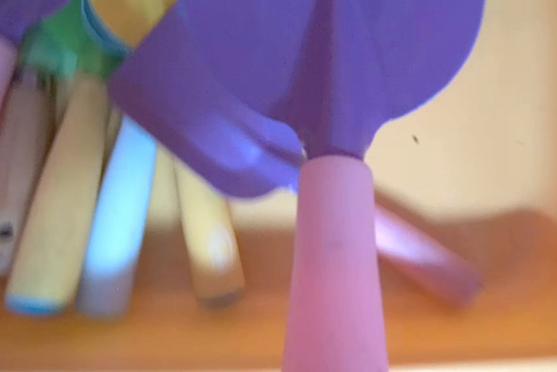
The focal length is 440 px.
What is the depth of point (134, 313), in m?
0.21
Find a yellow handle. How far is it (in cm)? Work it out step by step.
Pixel: (49, 258)
Edge pixels: (34, 313), (102, 81)
Size in pixels = sqrt((102 - 34)**2 + (313 - 81)**2) = 242 px
Actual size ~ 10.0 cm
Distance = focal length * actual size / size in pixels = 440 * 10.0 / 242 = 18.2 cm
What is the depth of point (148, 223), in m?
0.22
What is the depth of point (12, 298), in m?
0.17
